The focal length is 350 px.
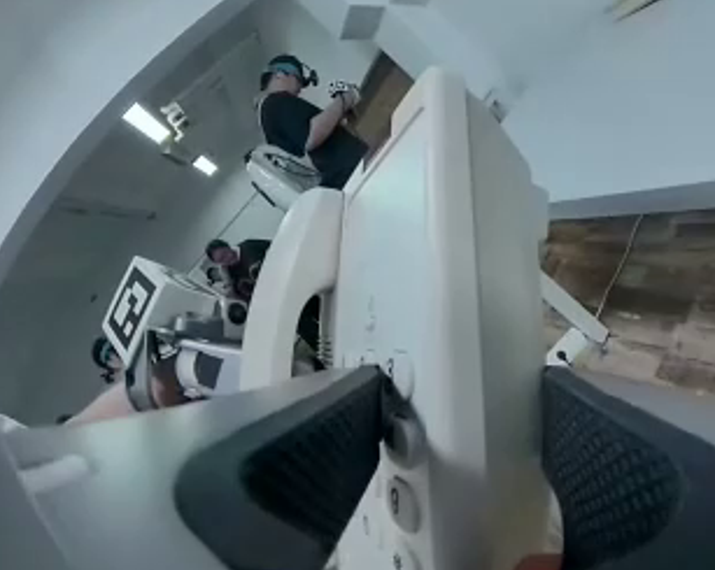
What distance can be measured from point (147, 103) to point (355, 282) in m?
4.524

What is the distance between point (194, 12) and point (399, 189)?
2189 millimetres

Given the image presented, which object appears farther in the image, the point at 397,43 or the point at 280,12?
the point at 280,12

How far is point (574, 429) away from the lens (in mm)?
75

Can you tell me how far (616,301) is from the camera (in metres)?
1.028

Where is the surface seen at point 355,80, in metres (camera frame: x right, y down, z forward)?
(-0.101, -1.807, 2.863)

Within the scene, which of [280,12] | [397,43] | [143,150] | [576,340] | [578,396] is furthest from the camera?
[143,150]

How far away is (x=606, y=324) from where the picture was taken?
1.023 metres

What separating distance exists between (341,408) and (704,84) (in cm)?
53.0

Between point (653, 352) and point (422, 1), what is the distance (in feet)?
6.850

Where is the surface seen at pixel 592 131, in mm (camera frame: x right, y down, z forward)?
(372, -240, 442)

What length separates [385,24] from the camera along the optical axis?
175.2 centimetres

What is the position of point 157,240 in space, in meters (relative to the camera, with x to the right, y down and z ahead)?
(-3.571, -0.645, 6.241)

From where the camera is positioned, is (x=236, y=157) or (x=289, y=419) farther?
(x=236, y=157)

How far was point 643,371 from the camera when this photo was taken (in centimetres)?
81.6

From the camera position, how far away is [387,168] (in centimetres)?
11.8

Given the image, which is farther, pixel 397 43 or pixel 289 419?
pixel 397 43

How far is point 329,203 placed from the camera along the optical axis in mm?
163

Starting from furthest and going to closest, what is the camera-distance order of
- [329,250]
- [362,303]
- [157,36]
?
[157,36], [329,250], [362,303]

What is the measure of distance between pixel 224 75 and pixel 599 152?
188.09 inches

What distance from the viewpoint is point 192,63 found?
11.413 feet

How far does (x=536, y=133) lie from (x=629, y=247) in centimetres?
79.6

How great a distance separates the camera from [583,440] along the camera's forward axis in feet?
0.230
